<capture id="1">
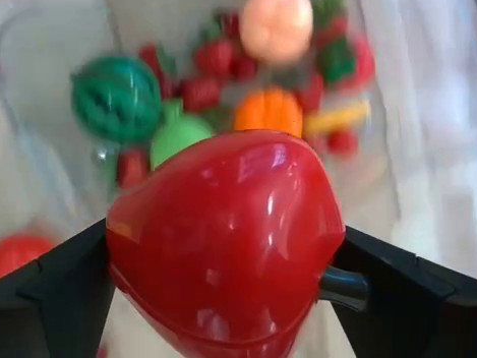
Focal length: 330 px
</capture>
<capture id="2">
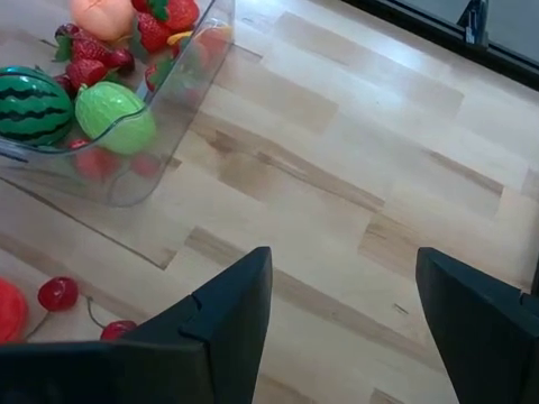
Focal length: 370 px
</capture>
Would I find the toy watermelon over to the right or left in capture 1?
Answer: left
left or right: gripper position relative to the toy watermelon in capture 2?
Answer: right
